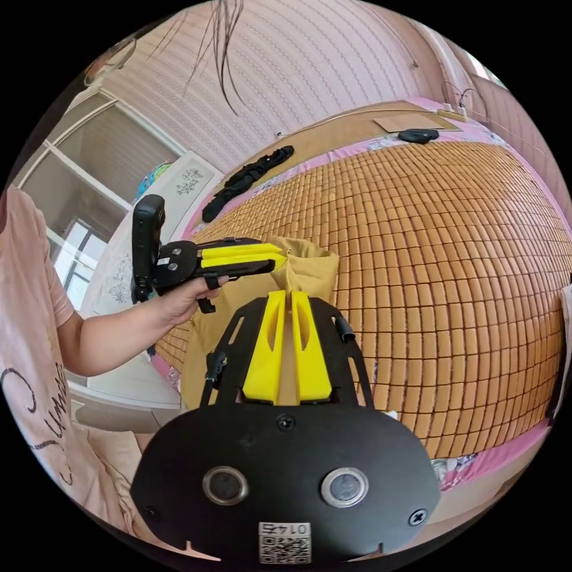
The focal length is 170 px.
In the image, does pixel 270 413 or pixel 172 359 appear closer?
pixel 270 413

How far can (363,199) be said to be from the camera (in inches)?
14.52

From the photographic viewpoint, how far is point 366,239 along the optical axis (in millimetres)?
321

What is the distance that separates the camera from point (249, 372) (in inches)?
2.59

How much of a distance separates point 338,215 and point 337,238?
2.94 inches

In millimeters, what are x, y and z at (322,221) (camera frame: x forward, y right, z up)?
(417, 93, 188)

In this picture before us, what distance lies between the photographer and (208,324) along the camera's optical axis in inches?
19.44

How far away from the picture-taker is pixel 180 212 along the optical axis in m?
1.237

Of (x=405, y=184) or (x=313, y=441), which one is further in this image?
(x=405, y=184)

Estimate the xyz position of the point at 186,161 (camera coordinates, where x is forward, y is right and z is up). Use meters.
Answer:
(1.241, -1.053, 1.371)

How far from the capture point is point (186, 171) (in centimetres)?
125.5

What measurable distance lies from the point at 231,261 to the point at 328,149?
815mm

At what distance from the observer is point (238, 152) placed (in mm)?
1349

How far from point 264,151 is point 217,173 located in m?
0.663

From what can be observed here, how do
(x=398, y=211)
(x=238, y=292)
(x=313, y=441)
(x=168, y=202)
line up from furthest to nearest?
1. (x=168, y=202)
2. (x=238, y=292)
3. (x=398, y=211)
4. (x=313, y=441)

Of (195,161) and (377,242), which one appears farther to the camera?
(195,161)

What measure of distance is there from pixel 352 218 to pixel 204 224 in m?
1.059

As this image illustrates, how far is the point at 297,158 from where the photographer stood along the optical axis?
0.725 meters

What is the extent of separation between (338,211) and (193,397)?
2.254ft

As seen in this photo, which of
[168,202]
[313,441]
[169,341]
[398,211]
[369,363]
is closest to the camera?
[313,441]

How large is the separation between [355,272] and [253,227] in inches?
17.70

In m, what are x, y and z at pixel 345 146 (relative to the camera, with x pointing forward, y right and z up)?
(0.544, 0.257, 0.647)

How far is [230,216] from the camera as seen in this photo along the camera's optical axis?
804 millimetres
